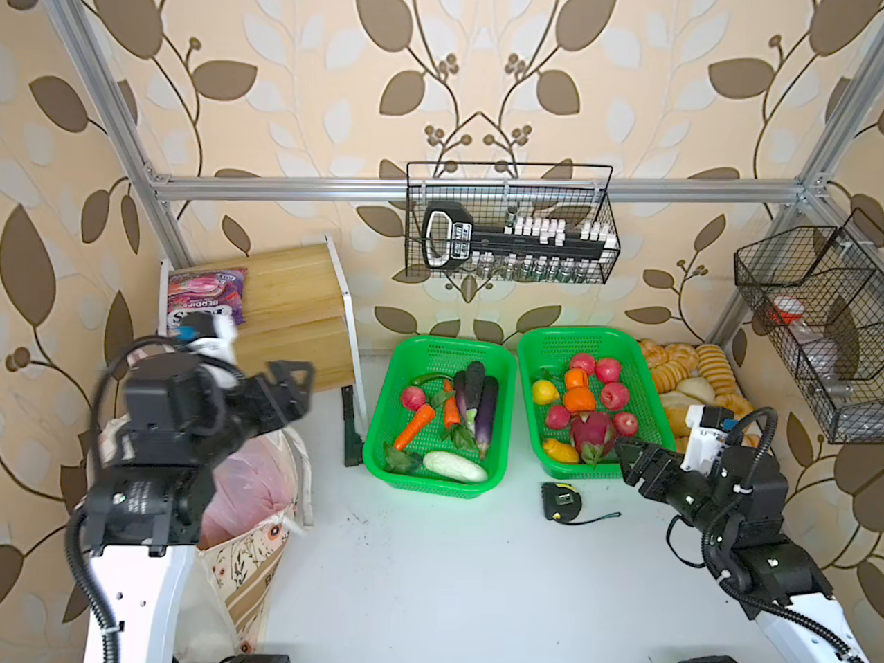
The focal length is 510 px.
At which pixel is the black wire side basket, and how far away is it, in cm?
(820, 293), 87.0 cm
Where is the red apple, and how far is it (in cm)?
(615, 396), 107.1 cm
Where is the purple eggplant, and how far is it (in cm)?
(475, 392), 107.0 cm
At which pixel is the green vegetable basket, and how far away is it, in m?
(402, 360), 1.129 m
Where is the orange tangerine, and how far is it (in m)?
(578, 399), 1.057 m
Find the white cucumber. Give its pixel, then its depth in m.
(445, 462), 0.979 m
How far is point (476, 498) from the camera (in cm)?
97.7
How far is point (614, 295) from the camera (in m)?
1.133
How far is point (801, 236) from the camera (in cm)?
93.2
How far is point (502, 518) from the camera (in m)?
0.956
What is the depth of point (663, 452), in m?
0.655
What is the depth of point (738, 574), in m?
0.535
